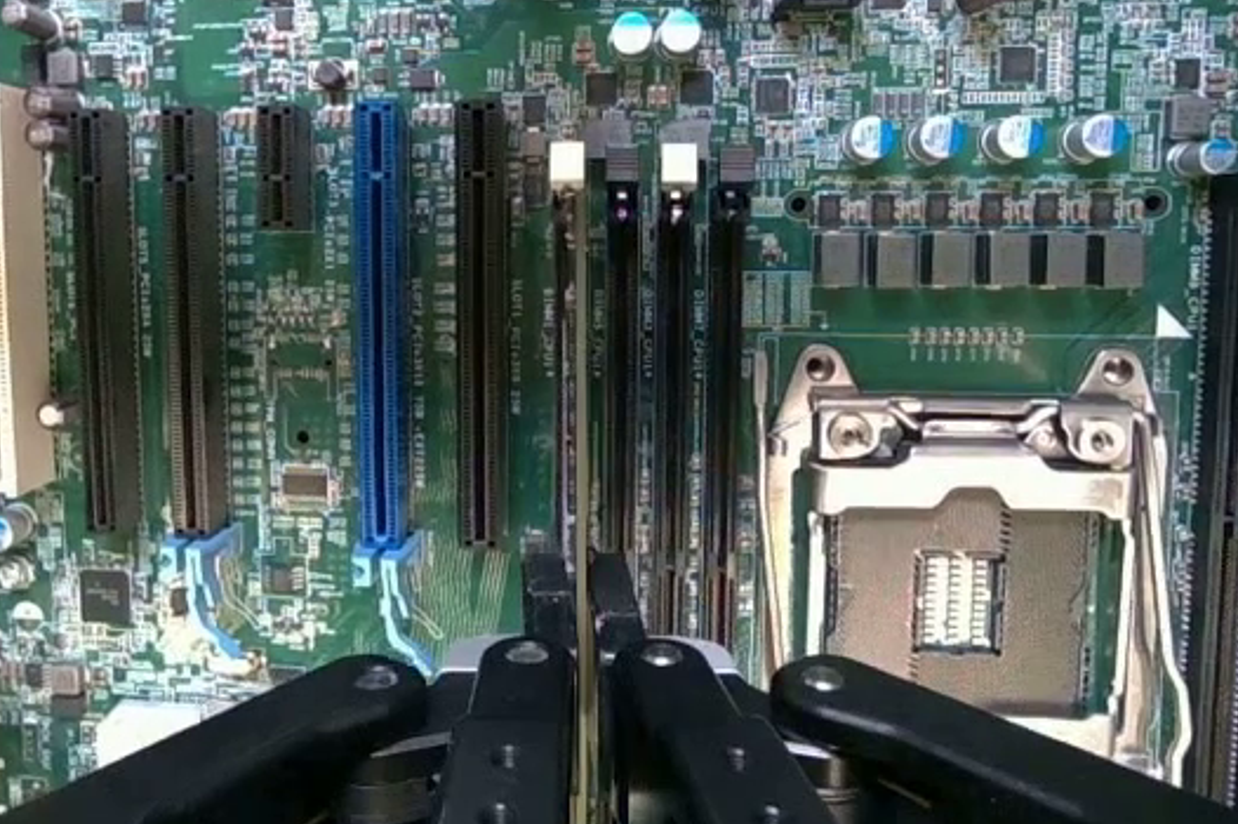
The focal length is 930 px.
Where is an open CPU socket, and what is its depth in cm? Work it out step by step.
Location: (961, 570)
Endpoints: (765, 561), (1165, 565)
Apparent size = √((1165 − 765)² + (565 − 561)²) = 400 px
Actual size ≈ 7.5 cm
Distance from the camera = focal length × actual size ÷ apparent size = 930 × 7.5 ÷ 400 = 17.4 cm
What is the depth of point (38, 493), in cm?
20.9
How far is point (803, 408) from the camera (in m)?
0.186
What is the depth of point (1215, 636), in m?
0.178
